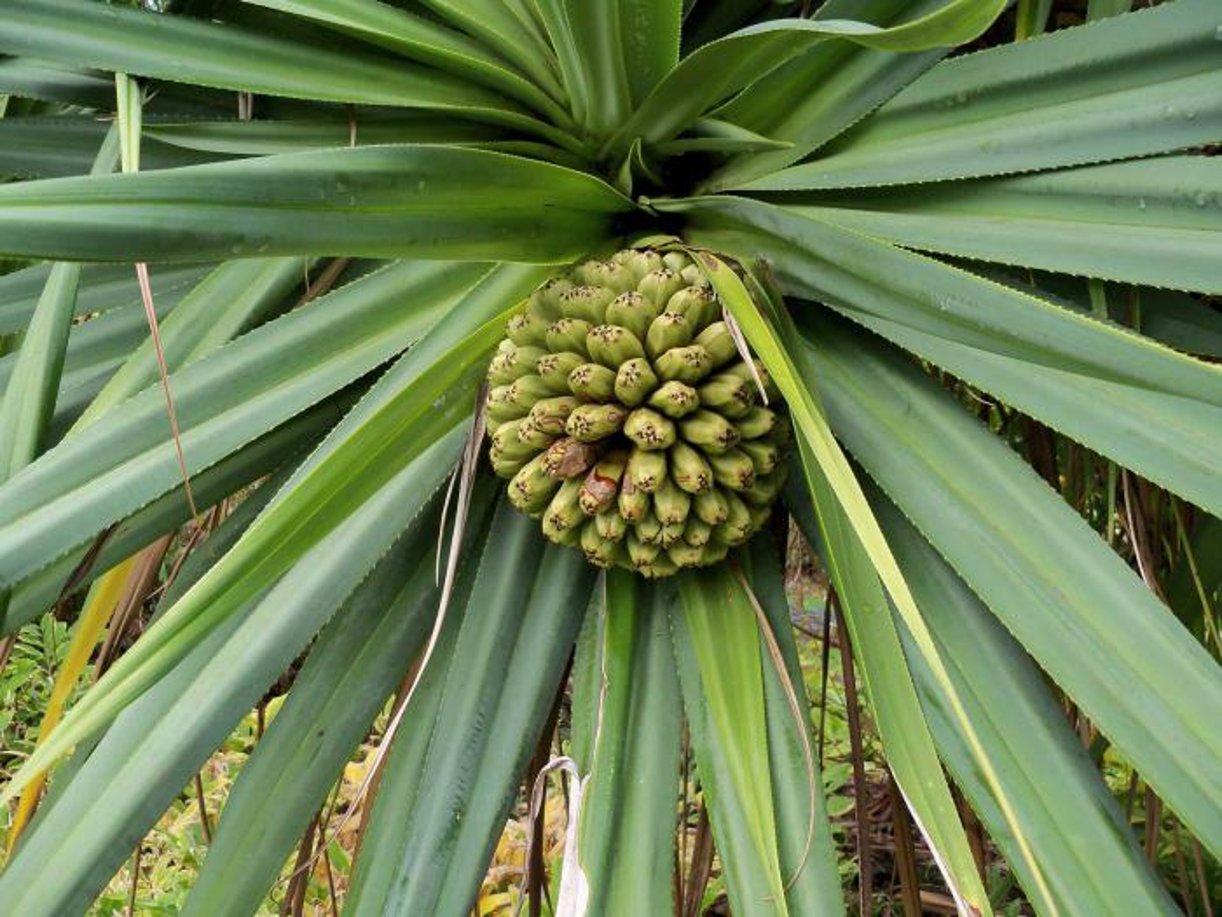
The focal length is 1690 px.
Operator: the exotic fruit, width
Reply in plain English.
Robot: The exotic fruit is roughly 7.3 inches across.
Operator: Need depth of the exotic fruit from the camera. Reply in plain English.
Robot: The exotic fruit has a depth from the camera of 38.2 inches.
